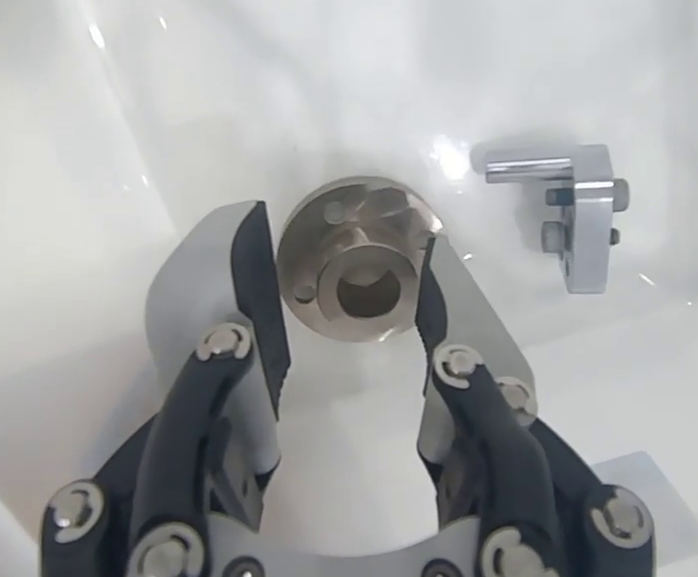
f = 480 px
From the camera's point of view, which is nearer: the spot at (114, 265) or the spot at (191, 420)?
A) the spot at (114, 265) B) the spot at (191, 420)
B
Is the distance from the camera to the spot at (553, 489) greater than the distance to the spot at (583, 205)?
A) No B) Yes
A
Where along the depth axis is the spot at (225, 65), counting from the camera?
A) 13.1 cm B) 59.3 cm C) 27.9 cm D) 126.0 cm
A
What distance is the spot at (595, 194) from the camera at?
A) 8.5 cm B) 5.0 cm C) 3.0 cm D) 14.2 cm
D
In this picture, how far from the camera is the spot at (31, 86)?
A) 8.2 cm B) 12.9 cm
B
